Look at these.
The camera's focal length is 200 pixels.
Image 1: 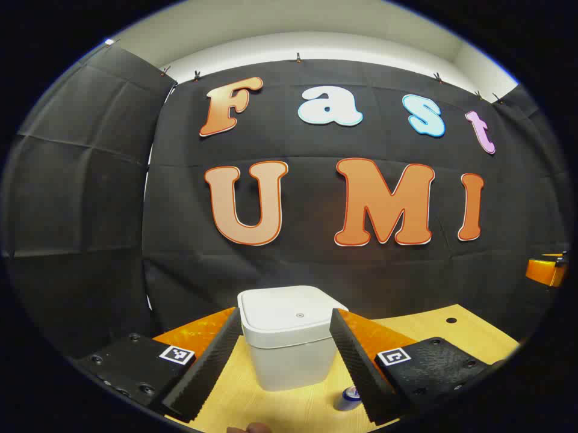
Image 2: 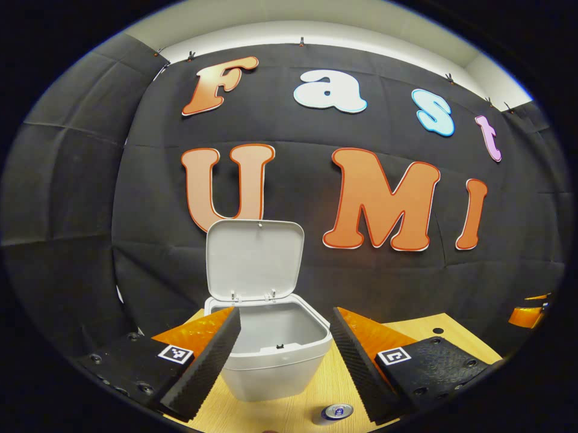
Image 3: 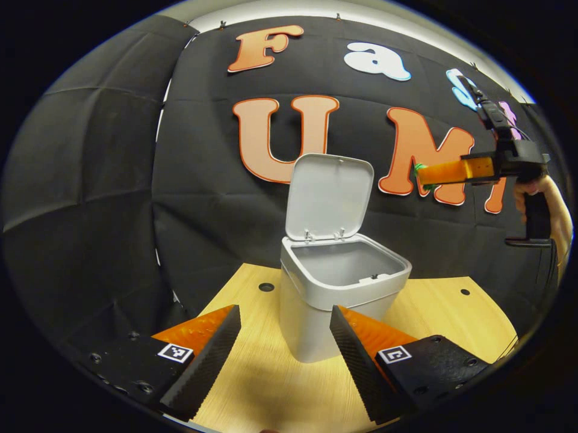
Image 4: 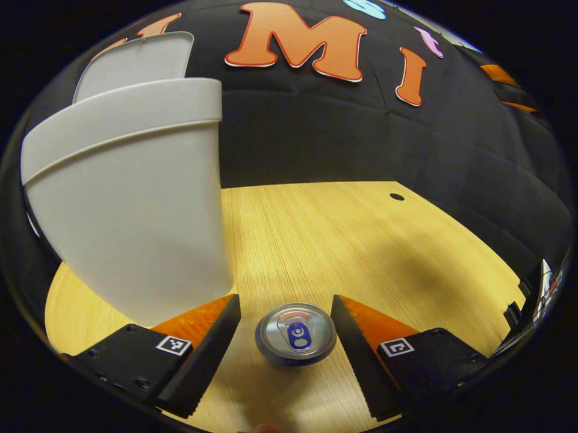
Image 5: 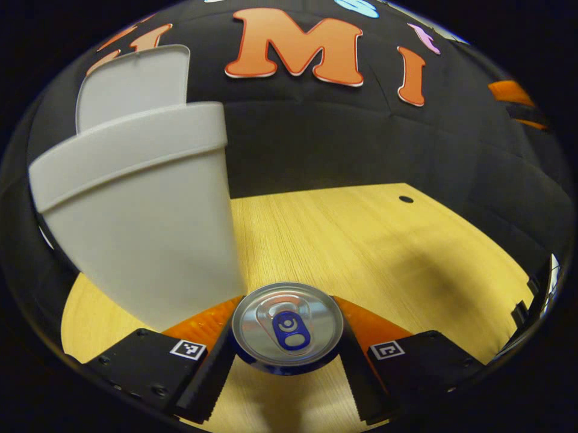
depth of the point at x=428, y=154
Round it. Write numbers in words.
sixty-four centimetres
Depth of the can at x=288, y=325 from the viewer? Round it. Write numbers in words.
ten centimetres
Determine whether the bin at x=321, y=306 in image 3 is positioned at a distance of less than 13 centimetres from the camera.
no
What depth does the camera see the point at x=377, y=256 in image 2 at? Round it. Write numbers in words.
fifty-four centimetres
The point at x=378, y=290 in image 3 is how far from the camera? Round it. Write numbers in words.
twenty-seven centimetres
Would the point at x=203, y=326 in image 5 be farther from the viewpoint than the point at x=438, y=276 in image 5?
no
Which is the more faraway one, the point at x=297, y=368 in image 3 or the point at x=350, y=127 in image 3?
the point at x=350, y=127 in image 3
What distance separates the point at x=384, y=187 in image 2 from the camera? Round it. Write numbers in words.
fifty centimetres
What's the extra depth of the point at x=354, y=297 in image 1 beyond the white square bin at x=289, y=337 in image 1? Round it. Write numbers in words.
thirty-eight centimetres
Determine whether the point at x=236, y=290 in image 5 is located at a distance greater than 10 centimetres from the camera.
yes
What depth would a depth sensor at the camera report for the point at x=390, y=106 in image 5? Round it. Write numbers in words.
forty-six centimetres
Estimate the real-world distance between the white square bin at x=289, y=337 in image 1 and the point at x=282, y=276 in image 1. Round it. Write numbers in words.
forty-one centimetres
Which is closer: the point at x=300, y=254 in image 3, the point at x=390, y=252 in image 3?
the point at x=390, y=252 in image 3
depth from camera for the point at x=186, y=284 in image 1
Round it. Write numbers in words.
seventy centimetres
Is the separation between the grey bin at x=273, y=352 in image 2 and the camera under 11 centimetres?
no
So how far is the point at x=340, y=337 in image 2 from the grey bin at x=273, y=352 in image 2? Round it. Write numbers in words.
eighteen centimetres
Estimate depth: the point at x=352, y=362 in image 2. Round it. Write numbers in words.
seven centimetres
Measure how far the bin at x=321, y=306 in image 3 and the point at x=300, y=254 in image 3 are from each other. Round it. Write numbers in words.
nineteen centimetres
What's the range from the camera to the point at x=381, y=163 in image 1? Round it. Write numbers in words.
fifty-nine centimetres
